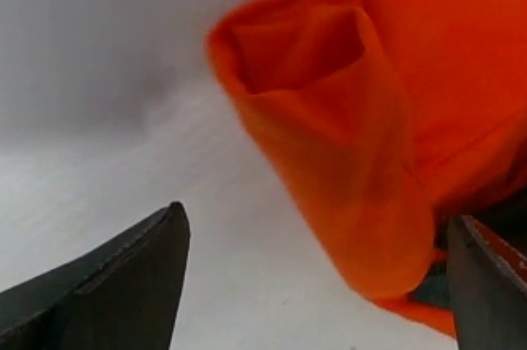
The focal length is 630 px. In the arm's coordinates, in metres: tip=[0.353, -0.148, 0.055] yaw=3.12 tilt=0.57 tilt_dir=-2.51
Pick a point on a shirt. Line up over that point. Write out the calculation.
Shirt: at (328, 116)
Where the gripper would land: (285, 183)
Error right in the picture ≈ 0.011 m
Error up in the picture ≈ 0.019 m
Picture right, in the arm's axes = (cos(yaw), sin(yaw)) = (cos(3.12), sin(3.12)) = (-1.000, 0.022)
Picture up, in the arm's axes = (-sin(yaw), cos(yaw)) = (-0.022, -1.000)
Move = error right × picture right + error up × picture up = 0.011 × (-1.000, 0.022) + 0.019 × (-0.022, -1.000) = (-0.011, -0.019) m
Target = tip + move = (0.353, -0.148) + (-0.011, -0.019) = (0.342, -0.167) m
Length of the move = √((-0.011)² + (-0.019)²) = 0.022 m
Lined up to begin with (within 0.02 m)? 0.022 ≥ 0.02, so no
